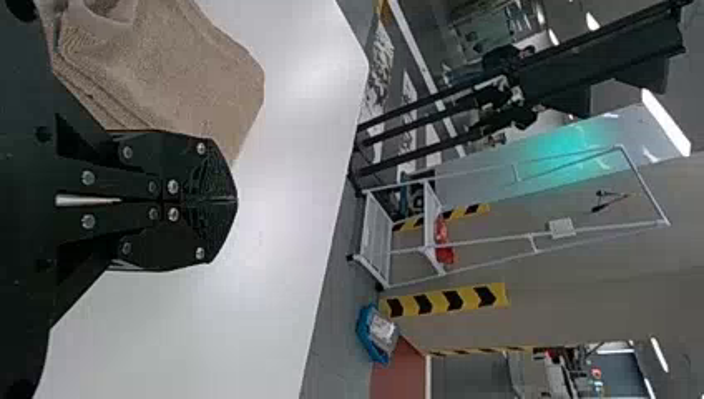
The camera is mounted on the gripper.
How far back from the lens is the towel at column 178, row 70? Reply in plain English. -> 12.9 inches.
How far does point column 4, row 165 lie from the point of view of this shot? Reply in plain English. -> Around 3.6 inches.
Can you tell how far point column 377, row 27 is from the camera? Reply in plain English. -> Roughly 161.9 inches.
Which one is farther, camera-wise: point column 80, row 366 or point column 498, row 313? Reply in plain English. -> Point column 498, row 313 sits farther back.
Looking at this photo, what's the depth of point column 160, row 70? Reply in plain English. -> Maybe 12.3 inches.
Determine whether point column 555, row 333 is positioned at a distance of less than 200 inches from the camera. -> Yes
